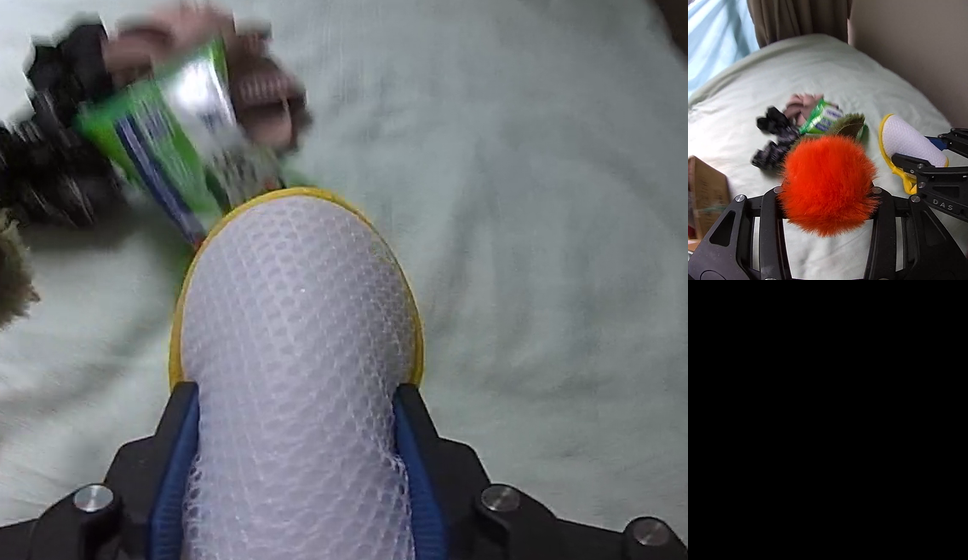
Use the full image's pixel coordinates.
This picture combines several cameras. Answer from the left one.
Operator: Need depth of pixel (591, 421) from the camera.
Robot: 16.2 cm
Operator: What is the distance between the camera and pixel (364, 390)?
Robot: 10.2 cm
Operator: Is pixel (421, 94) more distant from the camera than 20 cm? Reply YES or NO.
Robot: YES
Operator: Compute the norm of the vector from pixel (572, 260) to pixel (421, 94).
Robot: 10.7 cm
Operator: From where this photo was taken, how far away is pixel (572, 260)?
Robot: 19.3 cm
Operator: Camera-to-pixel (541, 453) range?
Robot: 15.7 cm
